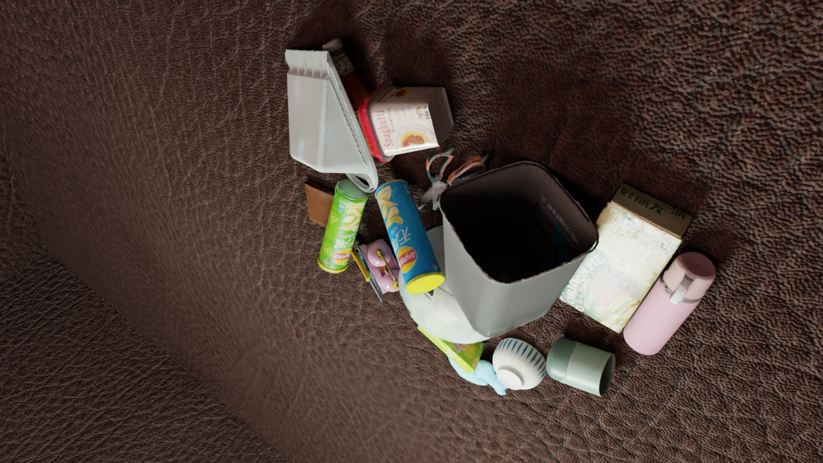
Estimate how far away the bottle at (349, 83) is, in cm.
104.7
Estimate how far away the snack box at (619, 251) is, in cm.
91.6
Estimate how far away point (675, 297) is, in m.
0.868
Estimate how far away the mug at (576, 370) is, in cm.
111.2
